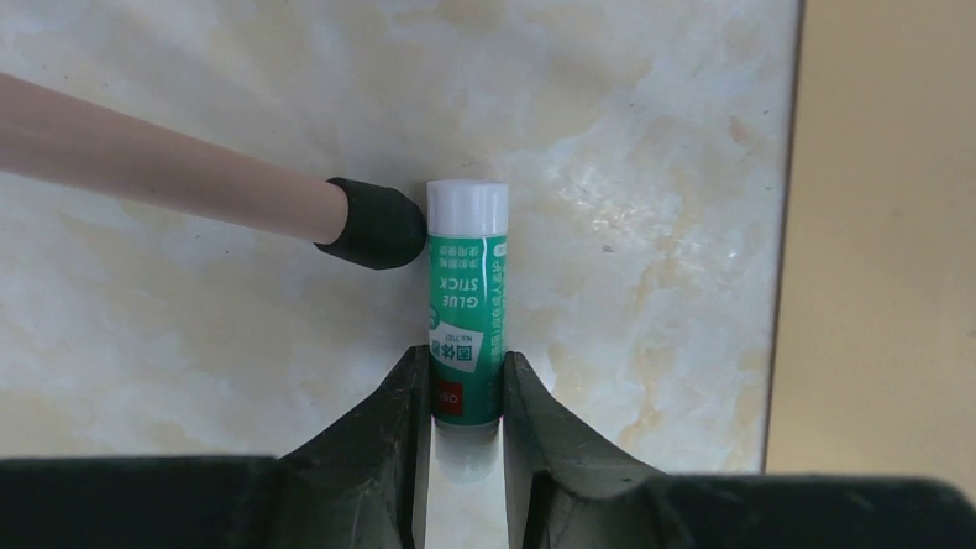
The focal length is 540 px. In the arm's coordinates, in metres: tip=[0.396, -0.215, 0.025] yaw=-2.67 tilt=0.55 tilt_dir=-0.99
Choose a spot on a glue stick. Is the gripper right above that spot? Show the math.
Glue stick: at (466, 200)
Going straight down, the gripper lands at: (465, 366)
Gap right in the image ≈ 0.000 m
Gap up in the image ≈ 0.047 m
Image right, in the arm's axes = (cos(yaw), sin(yaw)) = (cos(-2.67), sin(-2.67)) = (-0.891, -0.454)
Image up, in the arm's axes = (-sin(yaw), cos(yaw)) = (0.454, -0.891)
Move = gap right × image right + gap up × image up = 0.000 × (-0.891, -0.454) + 0.047 × (0.454, -0.891) = (0.021, -0.042) m
New position = tip + move = (0.396, -0.215) + (0.021, -0.042) = (0.417, -0.257) m
Distance to move = √(0.021² + (-0.042)²) = 0.047 m
Lined up (within 0.02 m)? 0.047 ≥ 0.02, so no
